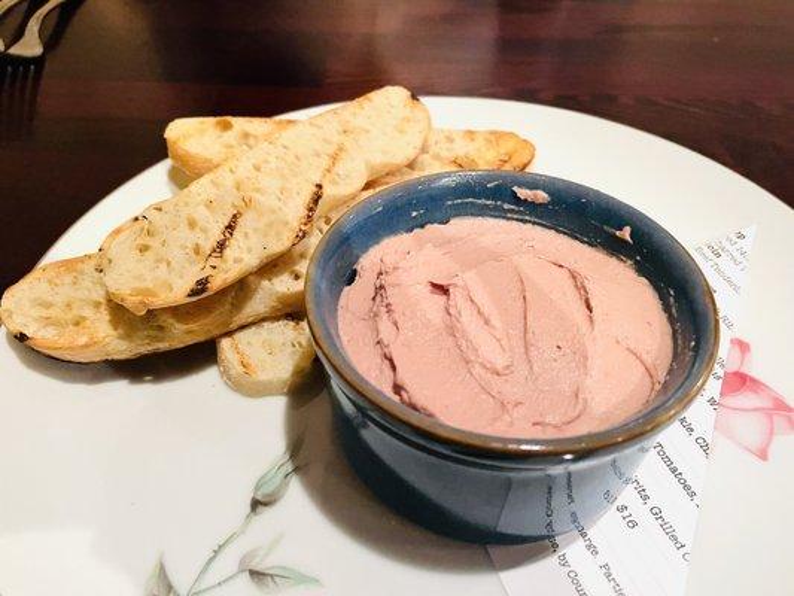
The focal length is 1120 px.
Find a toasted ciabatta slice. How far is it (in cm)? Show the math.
Position in the image: (252, 131)
Endpoints: (166, 140), (532, 149)
Span in the image = √((532 − 166)² + (149 − 140)²) = 366 px
Real span ≈ 11.8 cm
Distance from the camera = focal length × real span / span in the image = 1120 × 11.8 / 366 = 36.1 cm
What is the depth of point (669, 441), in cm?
28.3
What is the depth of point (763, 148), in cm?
42.2
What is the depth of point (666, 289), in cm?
28.0
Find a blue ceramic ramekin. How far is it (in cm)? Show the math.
Position in the image: (499, 464)
Endpoints: (413, 517), (607, 195)
Span in the image = √((607 − 413)² + (517 − 195)²) = 376 px
Real span ≈ 8.7 cm
Distance from the camera = focal length × real span / span in the image = 1120 × 8.7 / 376 = 25.9 cm
